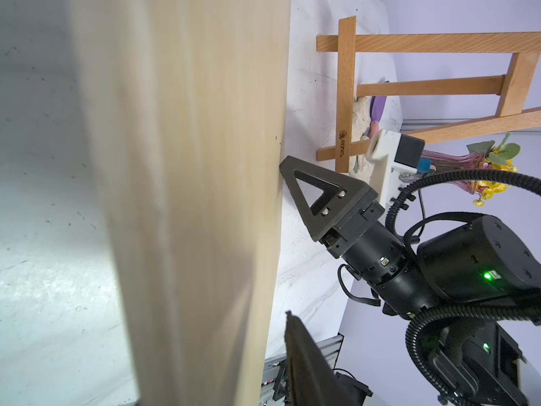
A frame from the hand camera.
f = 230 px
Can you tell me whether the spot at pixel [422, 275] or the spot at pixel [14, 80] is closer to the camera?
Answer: The spot at pixel [14, 80] is closest.
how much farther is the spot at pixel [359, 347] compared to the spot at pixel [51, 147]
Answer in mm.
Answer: Roughly 618 millimeters.
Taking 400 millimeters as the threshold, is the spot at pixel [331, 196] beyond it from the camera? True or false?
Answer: False.
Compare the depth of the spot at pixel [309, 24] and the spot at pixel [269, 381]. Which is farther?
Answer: I think the spot at pixel [269, 381].
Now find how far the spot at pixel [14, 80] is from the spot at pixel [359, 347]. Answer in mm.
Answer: Best guess: 906 millimeters.
